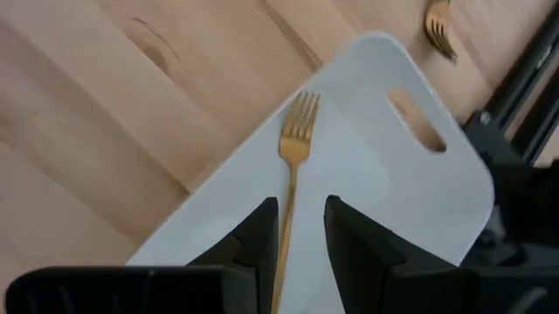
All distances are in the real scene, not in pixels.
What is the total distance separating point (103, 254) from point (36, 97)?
10.0cm

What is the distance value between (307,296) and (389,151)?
13.8cm

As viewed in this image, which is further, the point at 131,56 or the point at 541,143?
the point at 541,143

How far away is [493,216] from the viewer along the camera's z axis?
0.735 ft

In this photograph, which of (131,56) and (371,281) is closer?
(371,281)

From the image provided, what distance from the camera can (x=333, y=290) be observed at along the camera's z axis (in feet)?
0.734

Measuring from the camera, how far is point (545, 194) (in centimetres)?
19.0

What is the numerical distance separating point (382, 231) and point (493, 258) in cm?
25.7

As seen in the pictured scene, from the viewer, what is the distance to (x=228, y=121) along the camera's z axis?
200 mm

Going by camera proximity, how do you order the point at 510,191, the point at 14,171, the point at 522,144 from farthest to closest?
1. the point at 522,144
2. the point at 510,191
3. the point at 14,171

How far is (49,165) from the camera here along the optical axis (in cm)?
16.4

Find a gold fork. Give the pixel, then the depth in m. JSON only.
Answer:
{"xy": [295, 157], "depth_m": 0.214}

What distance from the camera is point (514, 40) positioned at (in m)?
0.308

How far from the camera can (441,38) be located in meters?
0.259

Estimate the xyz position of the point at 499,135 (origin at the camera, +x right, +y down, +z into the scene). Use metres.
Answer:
(0.209, -0.022, 0.265)

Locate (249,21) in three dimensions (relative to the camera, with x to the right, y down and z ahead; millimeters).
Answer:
(-21, -100, 205)

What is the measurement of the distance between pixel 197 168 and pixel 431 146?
0.699 feet

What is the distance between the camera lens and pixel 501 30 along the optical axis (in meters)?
0.302
